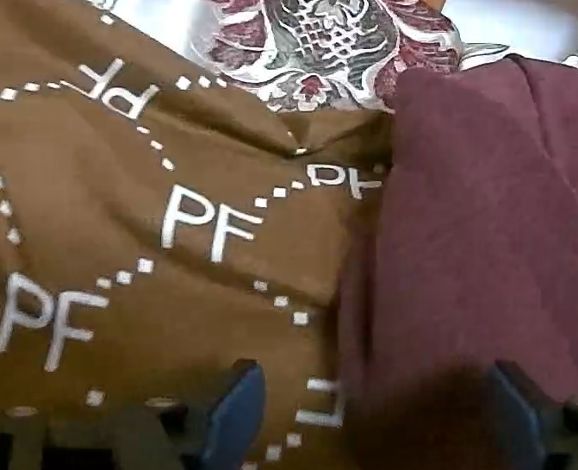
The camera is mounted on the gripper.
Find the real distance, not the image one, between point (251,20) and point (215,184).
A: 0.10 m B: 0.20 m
A
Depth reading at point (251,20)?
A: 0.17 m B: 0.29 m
B
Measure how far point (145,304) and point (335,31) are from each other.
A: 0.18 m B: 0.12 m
A
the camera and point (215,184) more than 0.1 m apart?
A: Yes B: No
A
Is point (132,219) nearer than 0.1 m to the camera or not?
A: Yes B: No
B
